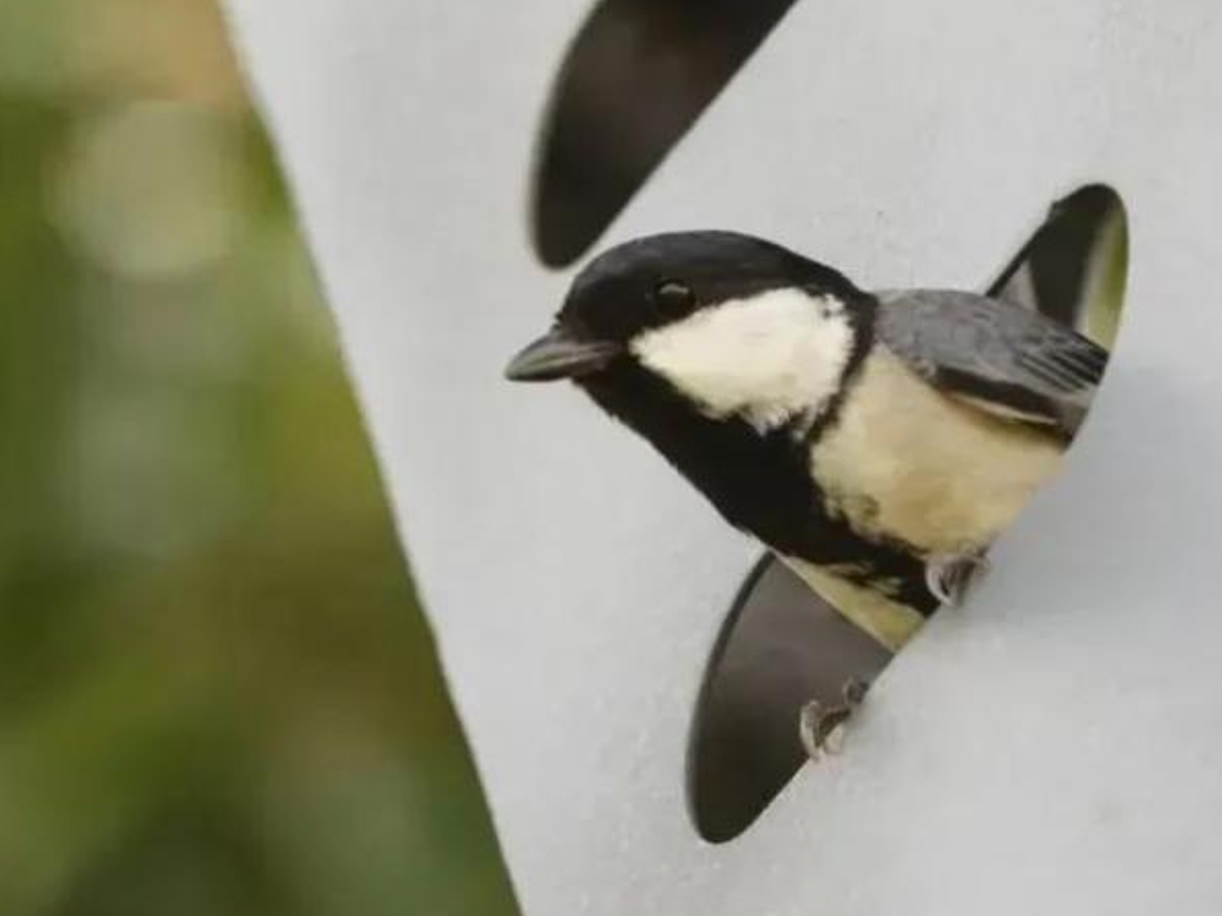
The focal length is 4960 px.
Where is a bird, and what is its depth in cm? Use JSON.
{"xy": [828, 413], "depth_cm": 50.2}
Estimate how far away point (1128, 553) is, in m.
0.438
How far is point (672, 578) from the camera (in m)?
0.501
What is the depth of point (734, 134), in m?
0.496
